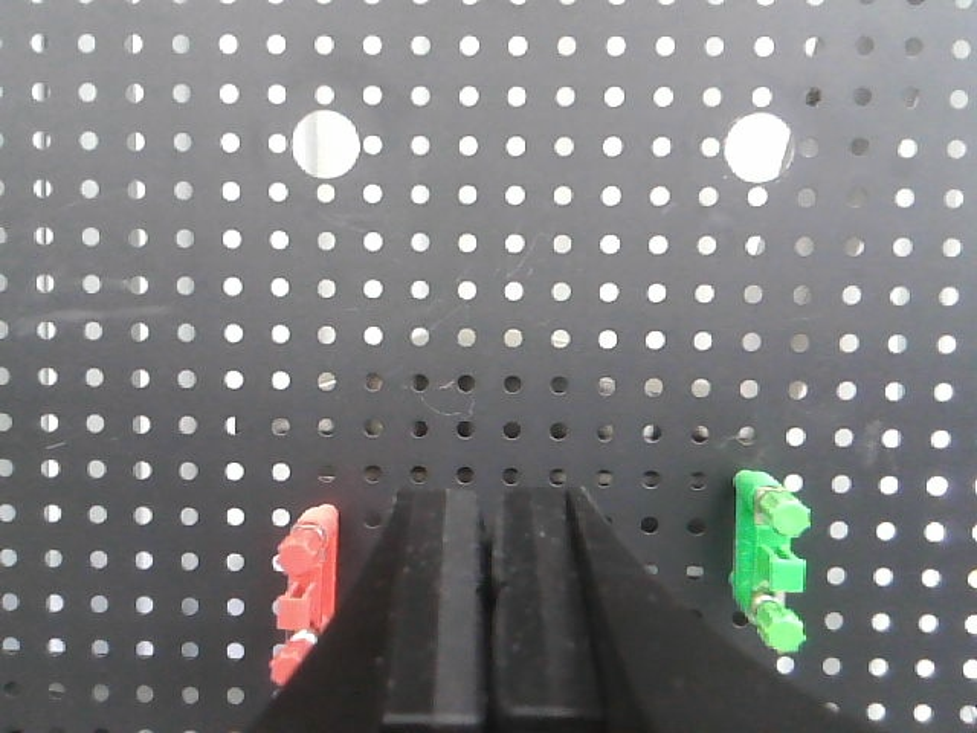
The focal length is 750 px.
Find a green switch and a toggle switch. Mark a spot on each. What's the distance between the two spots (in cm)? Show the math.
Green switch: pixel (767, 558), depth ≈ 23.2 cm
Toggle switch: pixel (307, 587), depth ≈ 24.2 cm
Difference in the image plane ≈ 14.3 cm
Depth difference = 24.2 − 23.2 = 1.0 cm
Distance = √(difference in the image plane² + depth difference²) = √(14.3² + 1.0²) = 14.3 cm
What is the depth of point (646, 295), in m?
0.26
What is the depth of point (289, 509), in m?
0.27
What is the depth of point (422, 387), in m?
0.27
